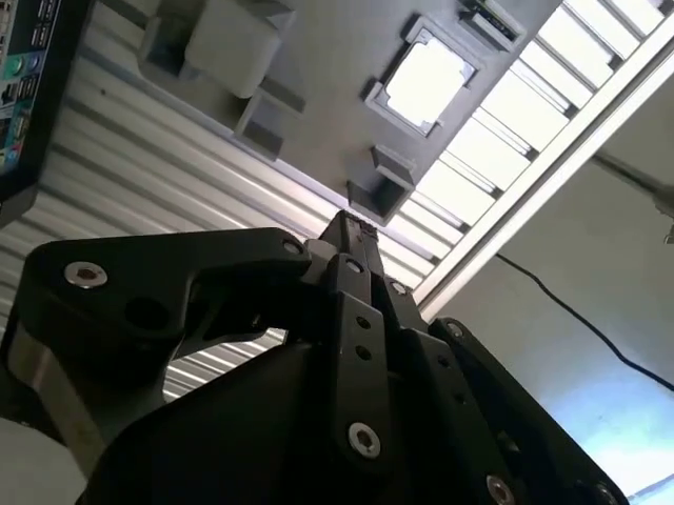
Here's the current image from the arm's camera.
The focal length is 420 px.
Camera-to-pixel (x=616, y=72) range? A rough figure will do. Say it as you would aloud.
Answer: thirty centimetres
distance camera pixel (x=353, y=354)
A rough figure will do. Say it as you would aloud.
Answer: eight centimetres
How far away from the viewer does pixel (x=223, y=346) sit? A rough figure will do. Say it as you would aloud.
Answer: forty-three centimetres
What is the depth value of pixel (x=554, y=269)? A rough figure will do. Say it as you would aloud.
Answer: one hundred forty-one centimetres
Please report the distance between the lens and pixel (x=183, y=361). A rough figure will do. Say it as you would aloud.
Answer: forty-four centimetres
